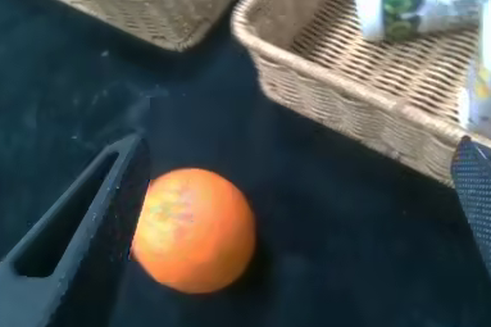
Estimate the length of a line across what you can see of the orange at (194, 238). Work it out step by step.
Actual size ≈ 6.9 cm
Edges: (179, 290), (214, 174)
Size in pixels = √((214 − 179)² + (290 − 174)²) = 121 px
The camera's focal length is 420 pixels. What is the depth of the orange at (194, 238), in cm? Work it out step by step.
Distance from the camera = focal length × actual size / size in pixels = 420 × 6.9 / 121 = 24.0 cm
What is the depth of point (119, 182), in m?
0.101
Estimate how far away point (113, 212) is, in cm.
9.8
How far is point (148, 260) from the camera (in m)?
0.233
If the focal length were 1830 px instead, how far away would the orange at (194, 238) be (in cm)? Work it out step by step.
Distance from the camera = focal length × actual size / size in pixels = 1830 × 6.9 / 121 = 104.4 cm
